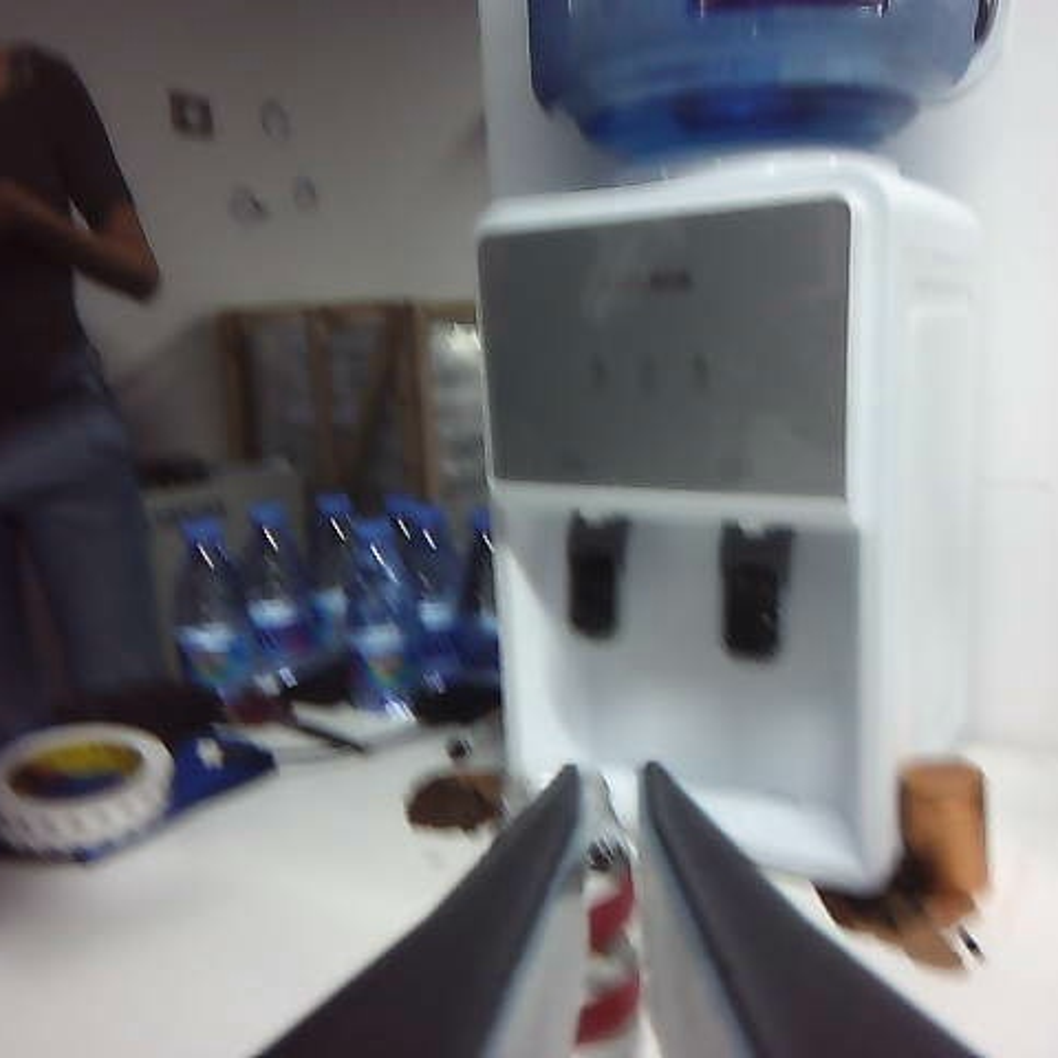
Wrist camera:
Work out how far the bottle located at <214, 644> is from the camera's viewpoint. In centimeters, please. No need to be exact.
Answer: That's 91 centimeters.
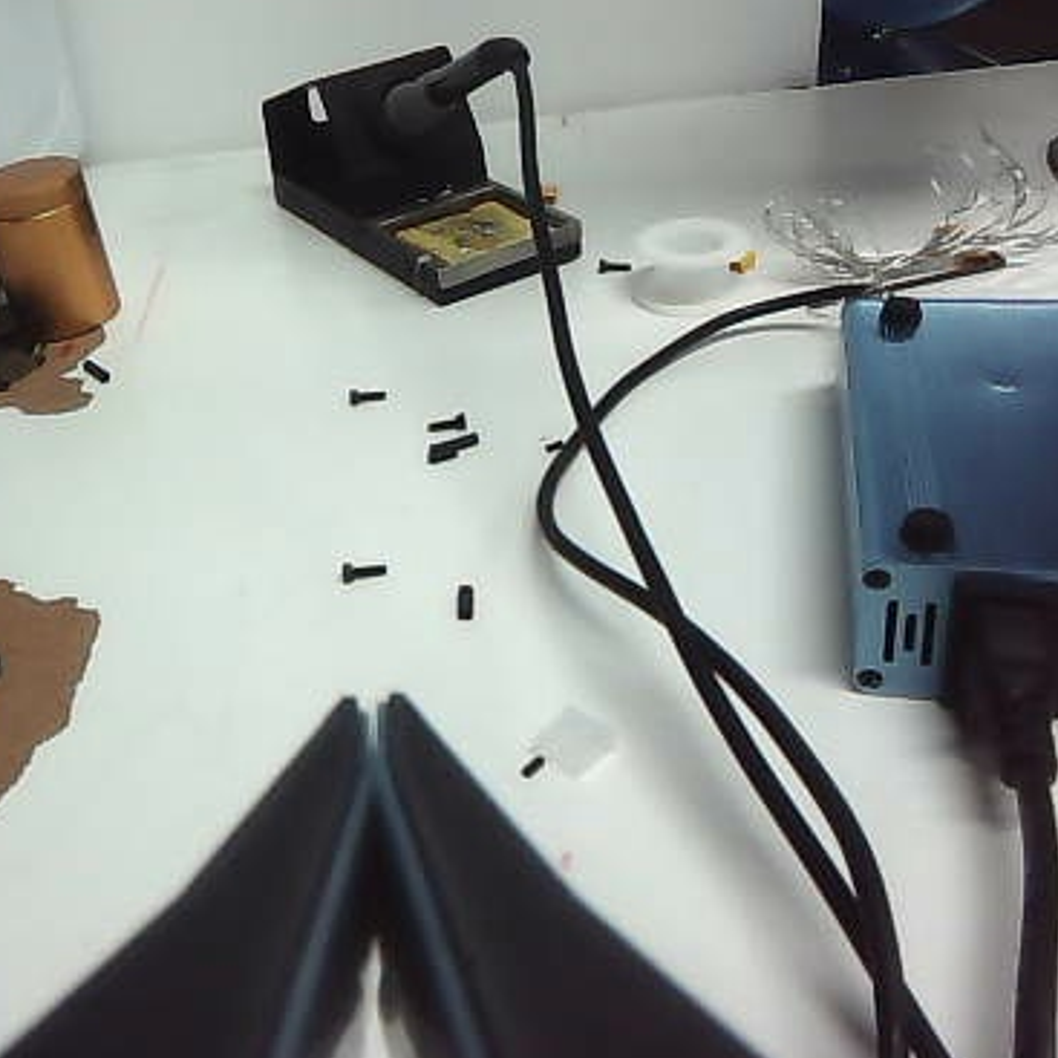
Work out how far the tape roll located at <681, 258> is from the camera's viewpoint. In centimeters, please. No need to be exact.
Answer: That's 53 centimeters.
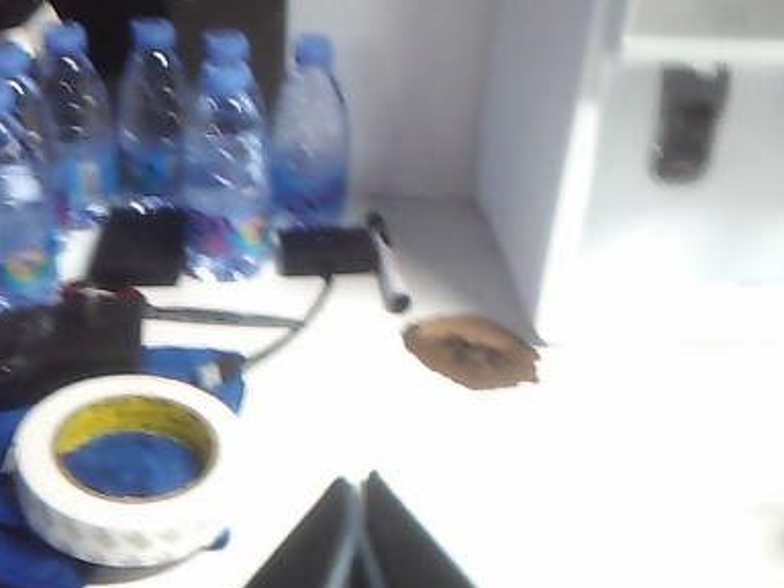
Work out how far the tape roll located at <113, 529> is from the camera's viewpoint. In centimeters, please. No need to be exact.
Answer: That's 44 centimeters.
